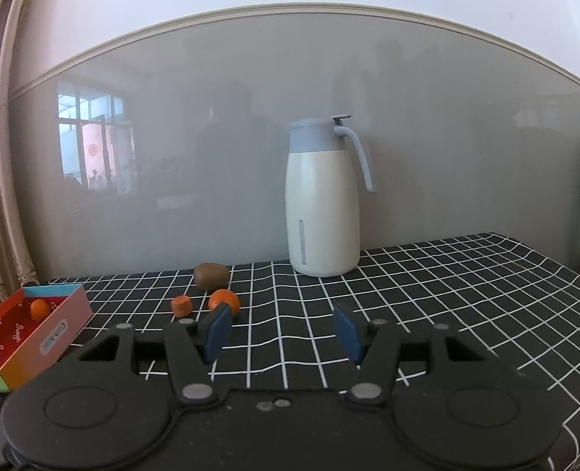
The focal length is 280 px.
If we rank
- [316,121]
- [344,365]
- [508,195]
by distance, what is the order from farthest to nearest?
1. [508,195]
2. [316,121]
3. [344,365]

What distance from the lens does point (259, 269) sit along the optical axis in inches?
21.29

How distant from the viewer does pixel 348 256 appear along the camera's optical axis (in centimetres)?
48.0

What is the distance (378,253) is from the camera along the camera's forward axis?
564 mm

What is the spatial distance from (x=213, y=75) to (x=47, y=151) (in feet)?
1.510

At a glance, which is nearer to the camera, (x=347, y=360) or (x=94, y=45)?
(x=347, y=360)

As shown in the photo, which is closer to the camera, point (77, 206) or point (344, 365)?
point (344, 365)

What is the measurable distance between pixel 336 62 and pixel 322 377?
1.843ft

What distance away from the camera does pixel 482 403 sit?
4.5cm

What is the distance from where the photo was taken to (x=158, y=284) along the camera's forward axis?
1.640ft

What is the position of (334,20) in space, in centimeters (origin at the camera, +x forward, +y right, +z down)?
(48.4, 9.9, -46.2)

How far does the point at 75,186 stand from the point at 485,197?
3.271 feet

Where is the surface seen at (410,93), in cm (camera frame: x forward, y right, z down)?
(53.3, 26.4, -31.2)

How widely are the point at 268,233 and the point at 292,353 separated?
0.323m

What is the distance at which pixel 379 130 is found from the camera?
21.69 inches

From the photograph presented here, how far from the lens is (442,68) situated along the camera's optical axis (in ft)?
1.705

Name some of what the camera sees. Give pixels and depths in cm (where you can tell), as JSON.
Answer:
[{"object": "glossy grey wall", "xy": [404, 198], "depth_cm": 58.9}, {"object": "box", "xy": [32, 338]}, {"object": "tangerine", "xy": [225, 297]}]

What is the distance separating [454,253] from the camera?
51.9cm
